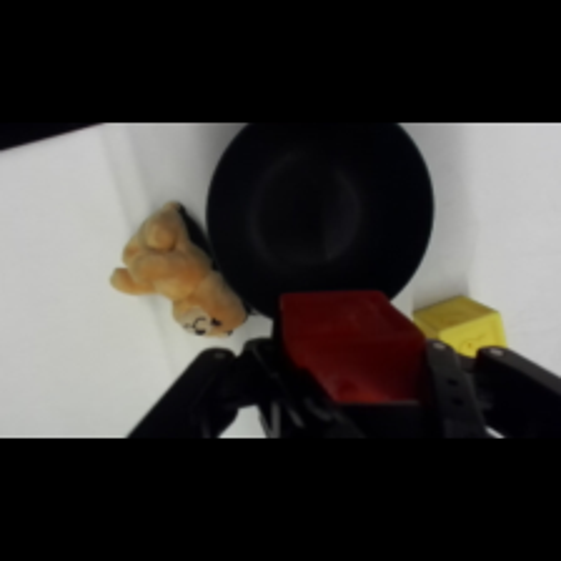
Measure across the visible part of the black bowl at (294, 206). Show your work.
True size ≈ 17.6 cm
Opposite edges: (209, 220), (432, 220)
Size in pixels = 432 - 209 = 223 px
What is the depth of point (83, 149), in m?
0.28
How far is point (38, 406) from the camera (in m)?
0.34
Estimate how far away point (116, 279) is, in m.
0.26
